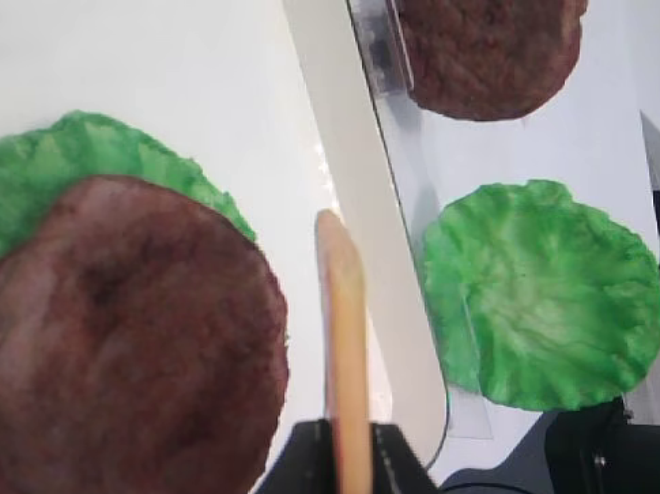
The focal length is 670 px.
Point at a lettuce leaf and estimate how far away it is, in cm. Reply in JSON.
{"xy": [545, 293], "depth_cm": 31.3}
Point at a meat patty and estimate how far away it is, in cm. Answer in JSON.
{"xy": [127, 353], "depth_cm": 15.7}
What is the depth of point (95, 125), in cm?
17.7
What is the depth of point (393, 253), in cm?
28.5
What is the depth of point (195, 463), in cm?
16.9
